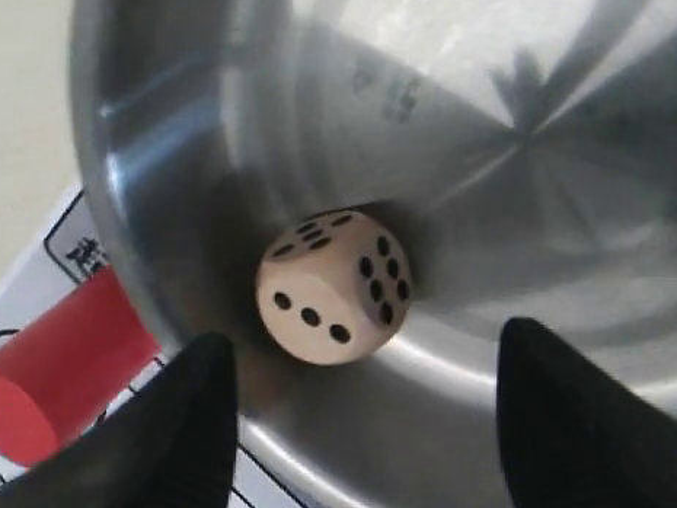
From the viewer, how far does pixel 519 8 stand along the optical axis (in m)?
0.149

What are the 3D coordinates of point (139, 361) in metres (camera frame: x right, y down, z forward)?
(-0.061, 0.033, 0.224)

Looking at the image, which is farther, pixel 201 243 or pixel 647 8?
pixel 201 243

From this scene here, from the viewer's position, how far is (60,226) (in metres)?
0.239

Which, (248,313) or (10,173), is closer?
(248,313)

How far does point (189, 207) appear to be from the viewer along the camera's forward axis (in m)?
0.175

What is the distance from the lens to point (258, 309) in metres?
0.188

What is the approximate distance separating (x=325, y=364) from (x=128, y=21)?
0.090 meters

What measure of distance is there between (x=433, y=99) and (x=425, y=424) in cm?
8.3

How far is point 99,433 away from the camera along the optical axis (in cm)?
8.5

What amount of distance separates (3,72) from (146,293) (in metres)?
0.100

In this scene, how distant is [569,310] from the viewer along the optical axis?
0.176 m

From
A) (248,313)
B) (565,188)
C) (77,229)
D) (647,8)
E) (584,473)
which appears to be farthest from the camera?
(77,229)

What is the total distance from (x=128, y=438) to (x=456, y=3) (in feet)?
0.376

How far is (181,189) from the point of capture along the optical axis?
0.172 metres

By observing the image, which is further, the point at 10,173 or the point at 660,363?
the point at 10,173

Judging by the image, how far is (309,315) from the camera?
0.171m

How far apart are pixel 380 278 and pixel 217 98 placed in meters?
0.060

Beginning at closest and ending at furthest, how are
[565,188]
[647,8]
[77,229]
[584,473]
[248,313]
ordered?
[584,473] → [647,8] → [565,188] → [248,313] → [77,229]

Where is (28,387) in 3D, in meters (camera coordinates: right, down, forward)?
(-0.081, 0.035, 0.191)

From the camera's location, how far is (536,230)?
170 mm

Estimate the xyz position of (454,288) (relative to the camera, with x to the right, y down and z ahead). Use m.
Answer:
(0.030, 0.009, 0.186)
